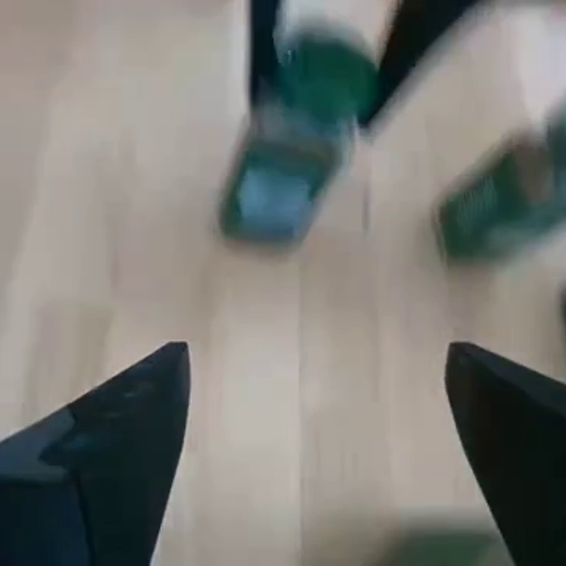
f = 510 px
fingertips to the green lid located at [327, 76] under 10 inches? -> Yes.
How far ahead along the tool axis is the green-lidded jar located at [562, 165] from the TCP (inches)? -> 5.3 inches.
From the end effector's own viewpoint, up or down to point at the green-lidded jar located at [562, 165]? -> Up.
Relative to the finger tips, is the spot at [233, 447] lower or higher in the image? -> Lower.
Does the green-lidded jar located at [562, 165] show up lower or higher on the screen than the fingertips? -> Higher.
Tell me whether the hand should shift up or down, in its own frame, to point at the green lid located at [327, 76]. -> Up.
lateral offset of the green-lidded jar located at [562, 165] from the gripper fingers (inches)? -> 4.6 inches to the right.
